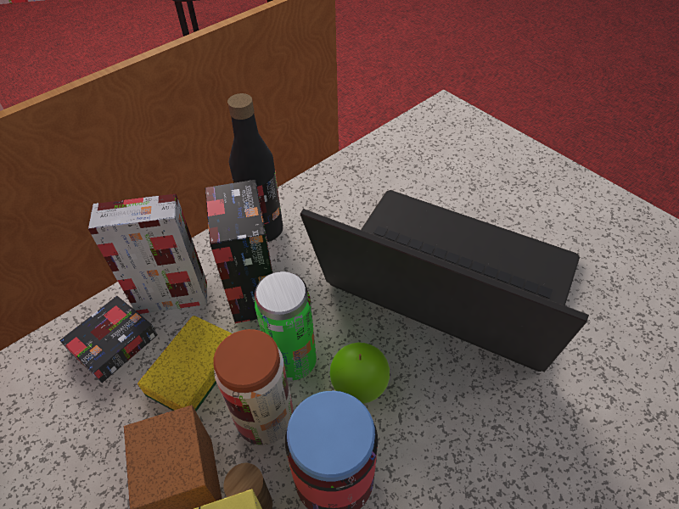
Give me the depth of the bottle located at (255,162). Measure in millimeters.

695

Report the depth value at the cylinder located at (247,481). Measure in millimeters.

510

The jar located at (254,385) or point (34,355), which one's closer?

jar located at (254,385)

How far from the camera would you say point (283,61) is? Measure in millimeters.

1181

